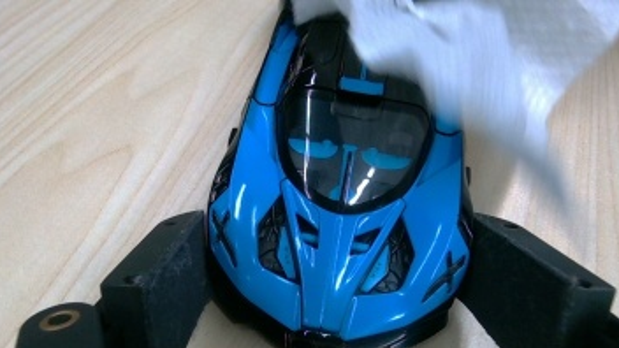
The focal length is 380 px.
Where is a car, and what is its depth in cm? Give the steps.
Position in the image: (338, 215)
Edge pixels: (228, 151), (468, 242)
Apparent span = √((468 − 228)² + (242 − 151)²) = 257 px
Physical span ≈ 5.8 cm
Depth = focal length × physical span / apparent span = 380 × 5.8 / 257 = 8.6 cm
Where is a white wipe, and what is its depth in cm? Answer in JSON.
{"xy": [493, 55], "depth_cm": 9.1}
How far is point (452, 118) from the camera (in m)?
0.09
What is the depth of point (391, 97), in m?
0.09
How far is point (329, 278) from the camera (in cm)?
8.0
